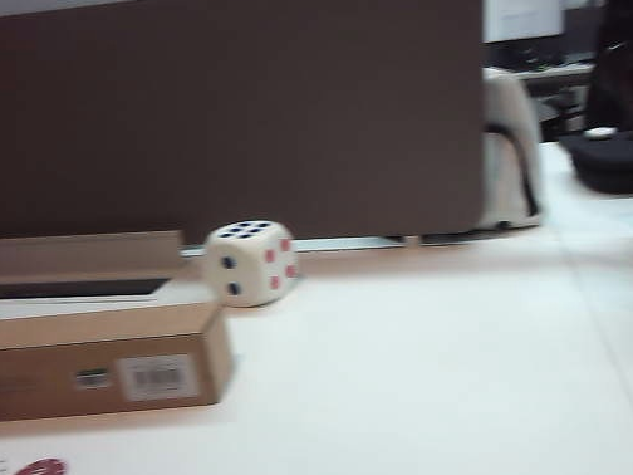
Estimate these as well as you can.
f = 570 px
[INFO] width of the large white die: 10.7 centimetres
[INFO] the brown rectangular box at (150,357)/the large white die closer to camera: the brown rectangular box
